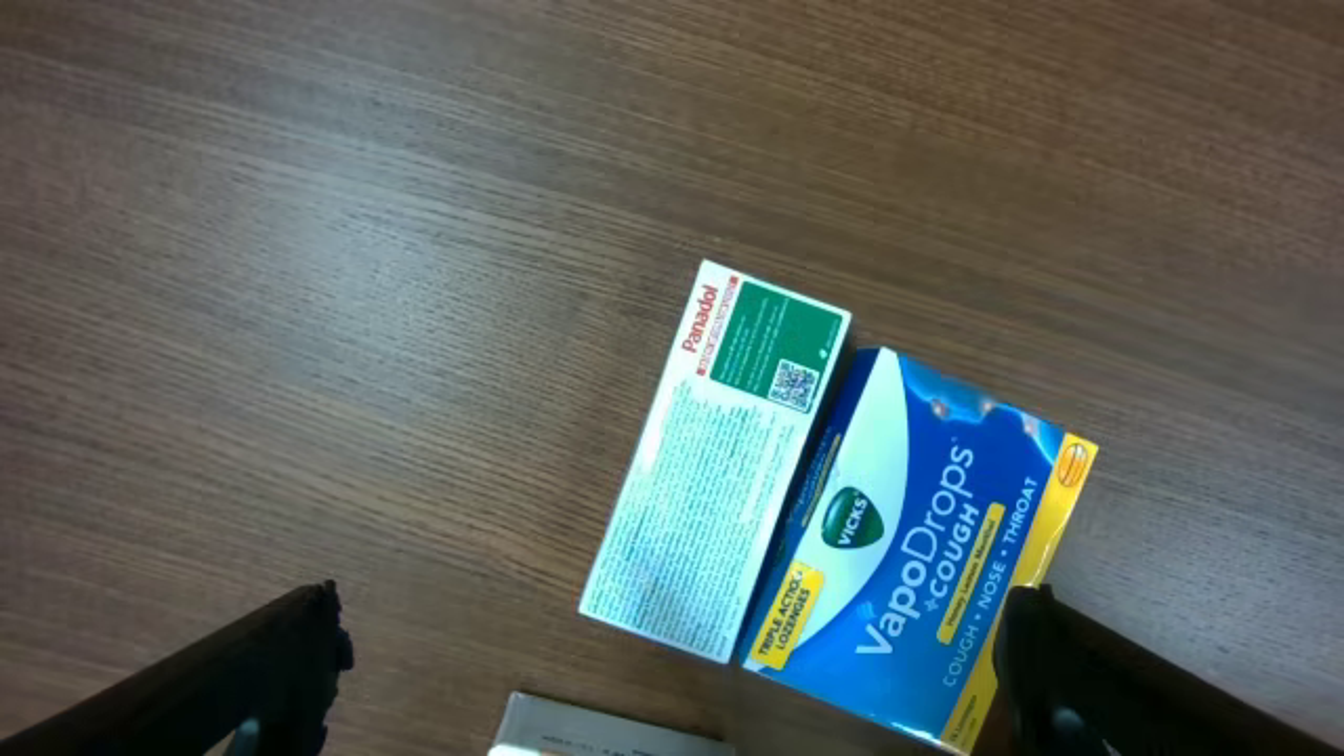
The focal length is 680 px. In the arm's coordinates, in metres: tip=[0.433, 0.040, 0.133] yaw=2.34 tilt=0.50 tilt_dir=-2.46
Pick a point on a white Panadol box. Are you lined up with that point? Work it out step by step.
White Panadol box: pixel (715, 454)
Spot straight below the gripper: (651, 502)
Error right in the picture: about 0.020 m
Error up in the picture: about 0.015 m
Picture right, in the arm's axes = (cos(yaw), sin(yaw)) = (cos(2.34), sin(2.34)) = (-0.696, 0.718)
Picture up, in the arm's axes = (-sin(yaw), cos(yaw)) = (-0.718, -0.696)
Move = error right * picture right + error up * picture up = 0.020 * (-0.696, 0.718) + 0.015 * (-0.718, -0.696) = (-0.025, 0.004) m
Goal = tip + move = (0.433, 0.040) + (-0.025, 0.004) = (0.408, 0.044) m
Distance to move = sqrt((-0.025)^2 + 0.004^2) = 0.025 m
Lined up (within 0.02 m)? 0.025 >= 0.02, so no
